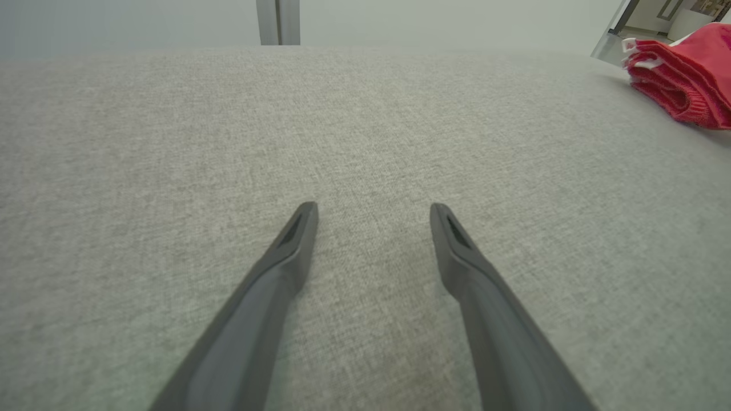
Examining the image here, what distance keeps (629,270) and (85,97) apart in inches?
11.14

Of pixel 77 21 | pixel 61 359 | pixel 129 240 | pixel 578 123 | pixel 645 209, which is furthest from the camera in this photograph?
pixel 77 21

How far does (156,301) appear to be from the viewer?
0.08m

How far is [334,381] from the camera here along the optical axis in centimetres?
7.2

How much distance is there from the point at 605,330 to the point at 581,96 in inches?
9.59

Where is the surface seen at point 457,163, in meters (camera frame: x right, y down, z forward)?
(0.048, -0.017, 0.144)

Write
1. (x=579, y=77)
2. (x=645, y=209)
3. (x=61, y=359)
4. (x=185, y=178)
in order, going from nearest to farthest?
1. (x=61, y=359)
2. (x=185, y=178)
3. (x=645, y=209)
4. (x=579, y=77)

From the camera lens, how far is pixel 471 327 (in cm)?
7.2

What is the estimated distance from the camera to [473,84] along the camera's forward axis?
0.752 feet

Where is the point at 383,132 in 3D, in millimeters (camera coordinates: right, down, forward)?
(10, -36, 155)

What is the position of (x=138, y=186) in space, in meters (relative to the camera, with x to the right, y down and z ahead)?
(-0.089, -0.004, 0.106)

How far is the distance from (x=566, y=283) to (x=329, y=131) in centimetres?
12.6

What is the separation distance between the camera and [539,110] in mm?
210

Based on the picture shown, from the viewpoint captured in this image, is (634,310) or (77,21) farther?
(77,21)

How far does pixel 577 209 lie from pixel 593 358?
0.237 feet

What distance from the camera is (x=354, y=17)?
21.83 inches

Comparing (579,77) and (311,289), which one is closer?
(311,289)

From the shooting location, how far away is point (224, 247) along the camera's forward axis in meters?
0.09

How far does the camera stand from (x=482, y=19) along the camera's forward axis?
0.66 meters

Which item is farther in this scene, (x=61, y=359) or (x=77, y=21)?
(x=77, y=21)

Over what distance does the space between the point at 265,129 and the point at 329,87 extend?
65 millimetres

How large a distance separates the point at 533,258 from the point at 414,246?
0.05 meters

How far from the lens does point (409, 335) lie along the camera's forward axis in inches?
3.25
